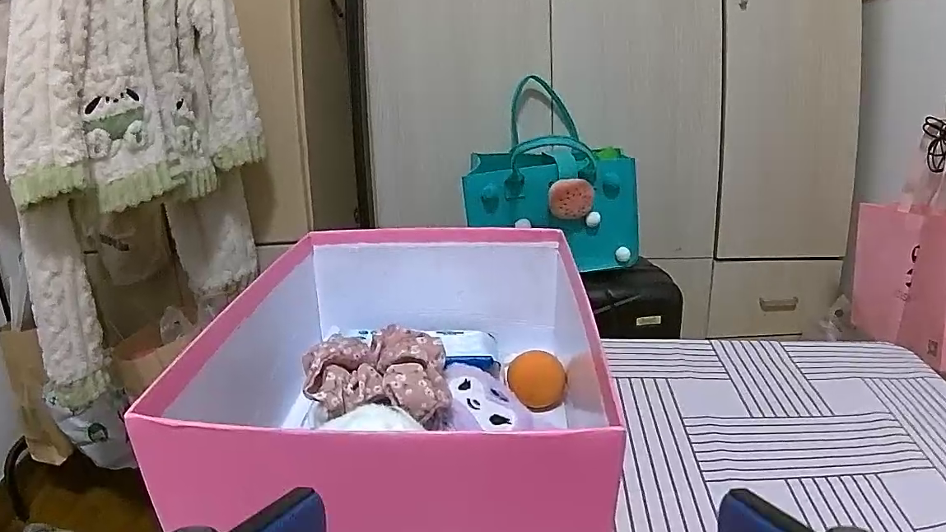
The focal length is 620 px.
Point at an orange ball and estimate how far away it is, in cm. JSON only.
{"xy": [538, 380], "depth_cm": 42.9}
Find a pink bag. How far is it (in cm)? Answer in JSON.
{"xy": [911, 279], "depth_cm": 93.4}
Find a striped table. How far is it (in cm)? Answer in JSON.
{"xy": [837, 436], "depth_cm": 40.7}
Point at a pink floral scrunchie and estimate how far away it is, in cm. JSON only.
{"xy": [376, 370], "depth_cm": 34.7}
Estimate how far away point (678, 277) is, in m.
1.289
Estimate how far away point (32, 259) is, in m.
0.741
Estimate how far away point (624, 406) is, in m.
0.449
